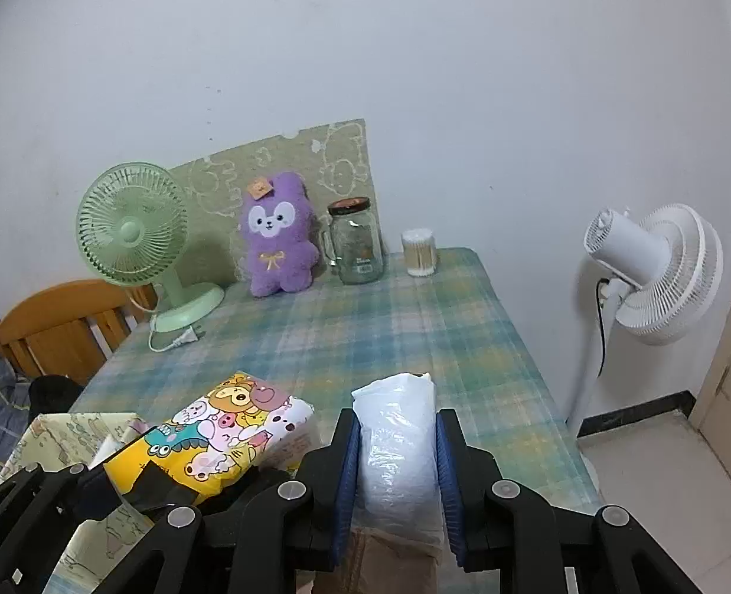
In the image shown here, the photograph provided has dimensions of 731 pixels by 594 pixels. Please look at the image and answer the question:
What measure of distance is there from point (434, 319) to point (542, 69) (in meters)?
0.54

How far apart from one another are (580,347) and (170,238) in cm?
96.0

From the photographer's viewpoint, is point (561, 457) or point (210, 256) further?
point (210, 256)

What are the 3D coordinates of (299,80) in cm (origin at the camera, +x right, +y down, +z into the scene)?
(-13.1, -40.7, 58.6)

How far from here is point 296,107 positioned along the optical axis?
611 millimetres

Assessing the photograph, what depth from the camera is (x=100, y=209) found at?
0.47 metres

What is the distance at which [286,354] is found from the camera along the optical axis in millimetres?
481

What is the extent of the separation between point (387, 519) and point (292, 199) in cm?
61.8

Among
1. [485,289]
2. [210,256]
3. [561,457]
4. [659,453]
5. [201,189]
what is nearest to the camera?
[561,457]

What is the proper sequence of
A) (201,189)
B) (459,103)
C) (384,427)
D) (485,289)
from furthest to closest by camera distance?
(201,189) > (459,103) > (485,289) > (384,427)

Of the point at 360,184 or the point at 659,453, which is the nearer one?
the point at 360,184

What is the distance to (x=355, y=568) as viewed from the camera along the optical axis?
0.249 feet

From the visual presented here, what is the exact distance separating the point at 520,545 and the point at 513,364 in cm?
35.4

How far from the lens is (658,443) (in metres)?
0.86

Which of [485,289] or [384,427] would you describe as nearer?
[384,427]

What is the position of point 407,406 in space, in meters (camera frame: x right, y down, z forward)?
(0.013, 0.034, 0.110)

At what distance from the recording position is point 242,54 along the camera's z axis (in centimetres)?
55.7

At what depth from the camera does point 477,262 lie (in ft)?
2.12

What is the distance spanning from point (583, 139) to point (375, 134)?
423mm

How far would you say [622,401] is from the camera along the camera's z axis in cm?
93.5

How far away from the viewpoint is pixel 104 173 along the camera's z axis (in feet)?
1.50

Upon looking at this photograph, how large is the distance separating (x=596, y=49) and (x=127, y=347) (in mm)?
1113

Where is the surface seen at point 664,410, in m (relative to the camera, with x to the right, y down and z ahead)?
(1.082, 0.389, 0.942)
